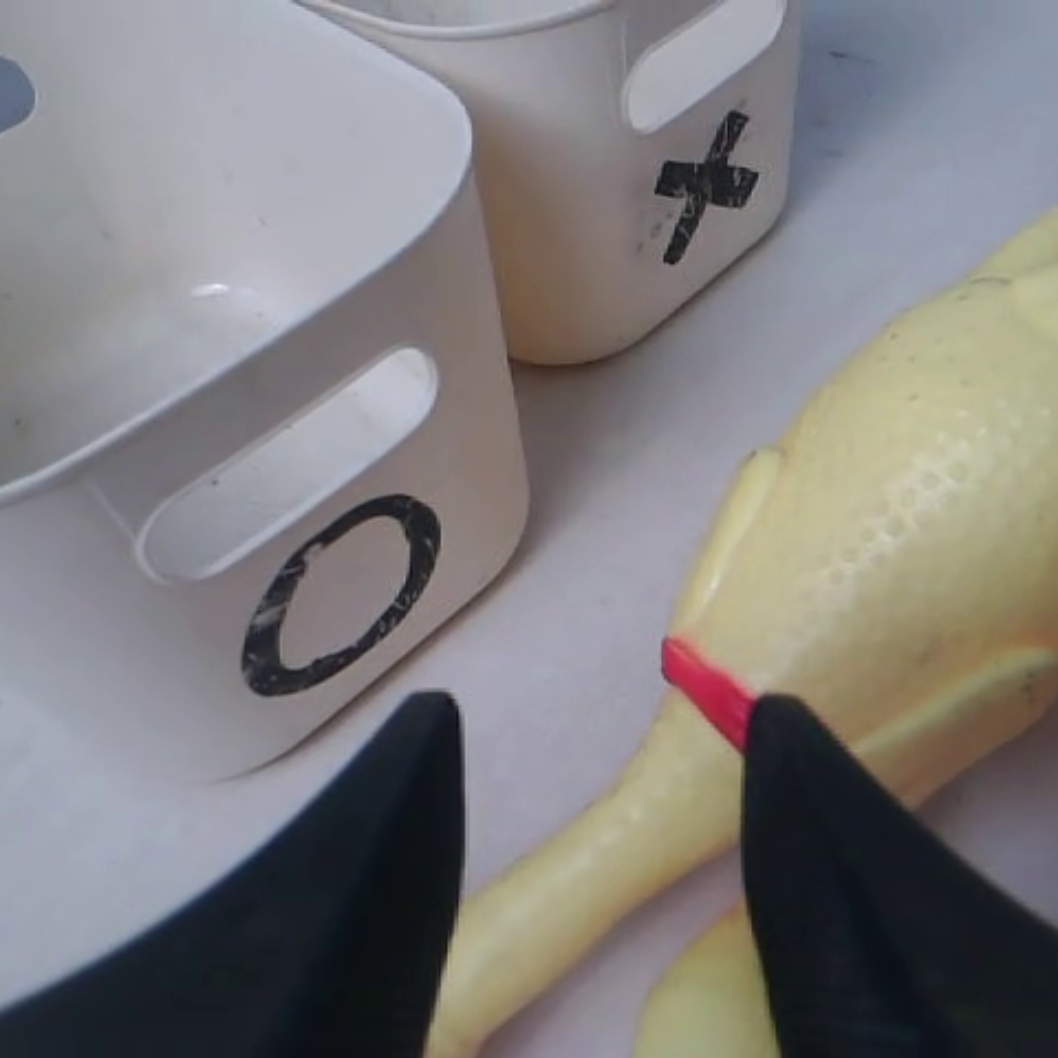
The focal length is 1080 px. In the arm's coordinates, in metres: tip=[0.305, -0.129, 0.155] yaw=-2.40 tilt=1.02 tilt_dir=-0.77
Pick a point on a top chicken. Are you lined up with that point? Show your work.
Top chicken: pixel (973, 466)
Spot straight below the gripper: (654, 1028)
Offset right in the picture ≈ 0.067 m
Offset up in the picture ≈ 0.085 m
Picture right, in the arm's axes = (cos(yaw), sin(yaw)) = (cos(-2.40), sin(-2.40)) = (-0.737, -0.675)
Picture up, in the arm's axes = (-sin(yaw), cos(yaw)) = (0.675, -0.737)
Move = offset right × picture right + offset up × picture up = 0.067 × (-0.737, -0.675) + 0.085 × (0.675, -0.737) = (0.008, -0.108) m
Goal = tip + move = (0.305, -0.129) + (0.008, -0.108) = (0.313, -0.237) m
Distance to move = √(0.008² + (-0.108)²) = 0.108 m
Lined up (within 0.02 m)? 0.108 ≥ 0.02, so no
